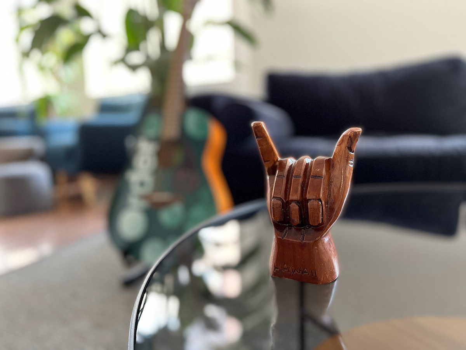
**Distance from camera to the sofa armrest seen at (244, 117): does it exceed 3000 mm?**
Nope

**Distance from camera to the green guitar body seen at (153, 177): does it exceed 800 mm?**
Yep

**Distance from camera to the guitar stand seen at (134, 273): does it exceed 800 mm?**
Yep

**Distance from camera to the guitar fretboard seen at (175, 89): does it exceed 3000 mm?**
Nope

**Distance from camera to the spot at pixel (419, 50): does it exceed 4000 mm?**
Nope

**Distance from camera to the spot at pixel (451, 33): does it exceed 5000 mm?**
Nope

